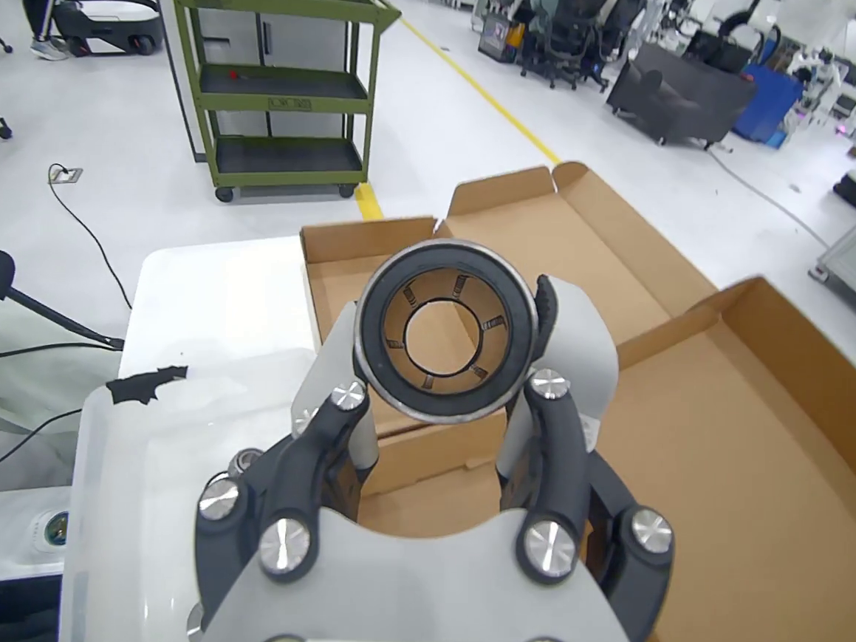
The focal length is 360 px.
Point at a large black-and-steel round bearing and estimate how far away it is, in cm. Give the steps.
Pixel: (501, 287)
Endpoints: (355, 318), (534, 344)
Size in the image = √((534 − 355)² + (344 − 318)²) = 181 px
True size ≈ 5.1 cm
Distance from the camera = focal length × true size ÷ size in the image = 360 × 5.1 ÷ 181 = 10.1 cm
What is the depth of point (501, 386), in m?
0.098
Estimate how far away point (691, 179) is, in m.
2.533
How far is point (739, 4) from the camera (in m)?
2.226
